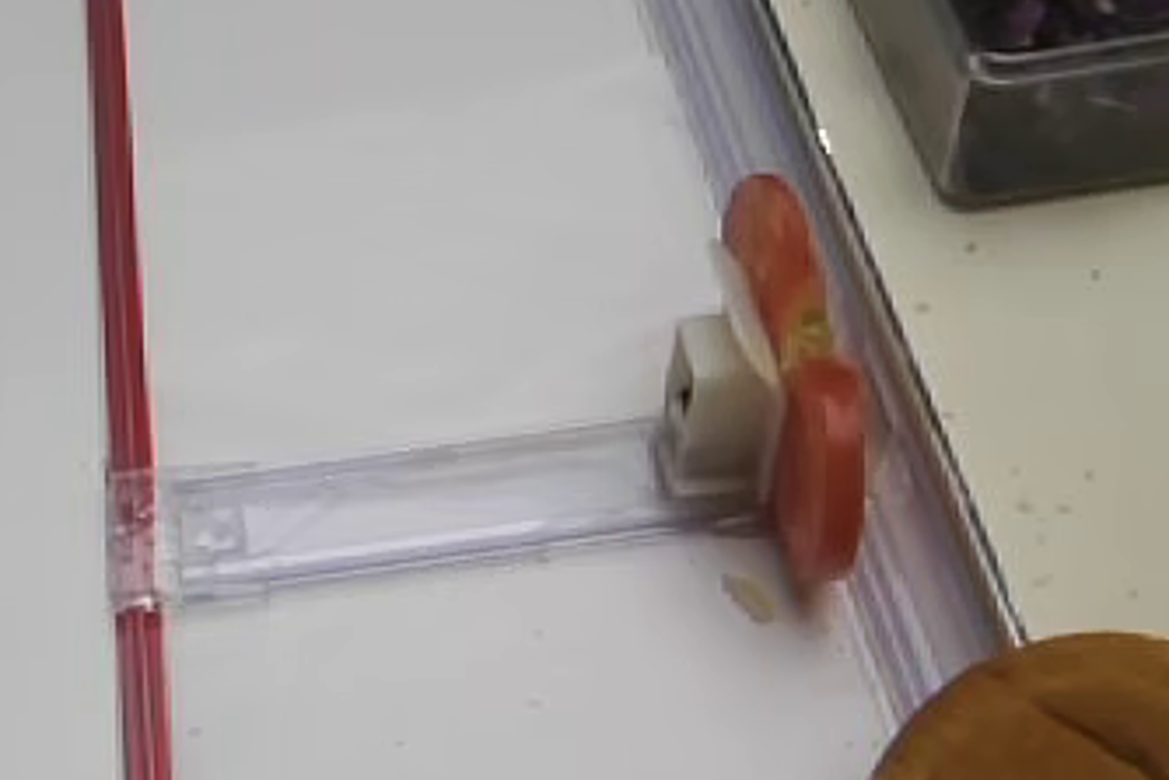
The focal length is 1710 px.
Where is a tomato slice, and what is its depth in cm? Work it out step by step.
Pixel: (817, 501)
Endpoints: (819, 358), (819, 585)
Size in pixels = 585 - 358 = 227 px
Physical size: about 4.7 cm
Depth = focal length * physical size / size in pixels = 1710 * 4.7 / 227 = 35.4 cm
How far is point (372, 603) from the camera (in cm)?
39.5
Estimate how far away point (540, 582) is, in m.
0.395
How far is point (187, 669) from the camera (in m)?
0.388
